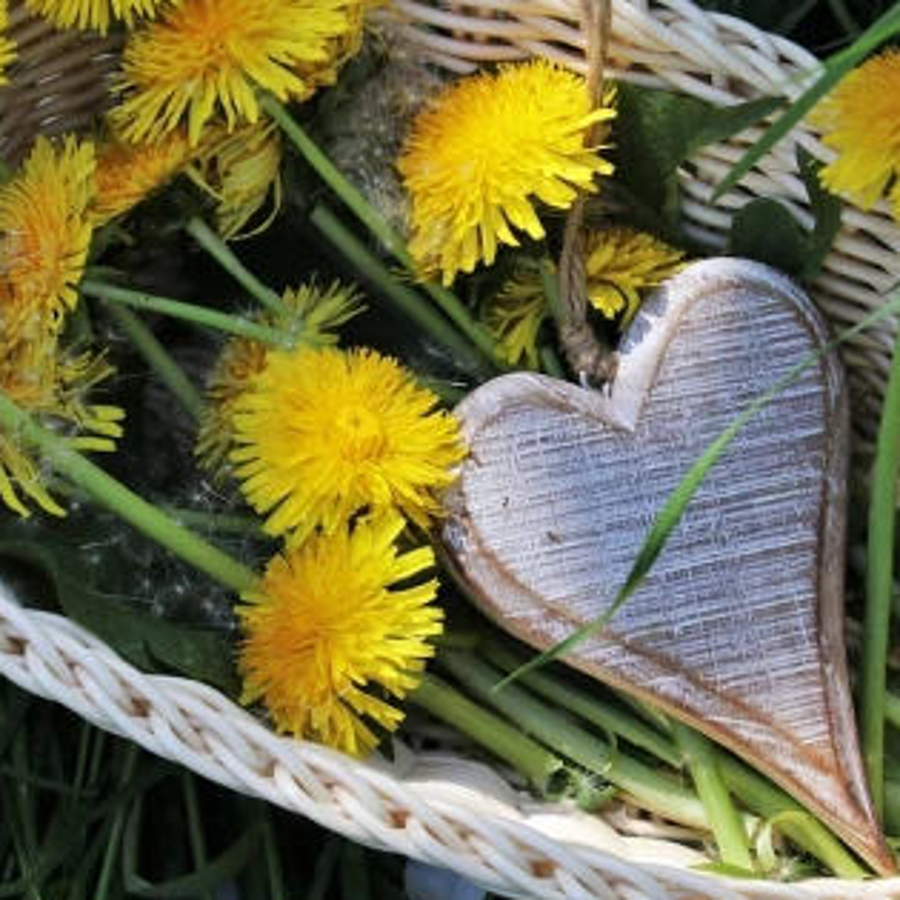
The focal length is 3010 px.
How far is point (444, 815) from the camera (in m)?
0.48
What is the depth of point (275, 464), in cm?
50.3
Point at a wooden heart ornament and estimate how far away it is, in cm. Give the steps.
Pixel: (715, 558)
Edge pixels: (624, 335), (887, 872)
Size in pixels = √((887 - 624)² + (872 - 335)²) = 598 px
Actual size ≈ 10.1 cm
Distance from the camera = focal length · actual size / size in pixels = 3010 · 10.1 / 598 = 50.8 cm
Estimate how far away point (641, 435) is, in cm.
51.5
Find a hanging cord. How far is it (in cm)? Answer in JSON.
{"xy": [595, 92], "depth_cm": 50.9}
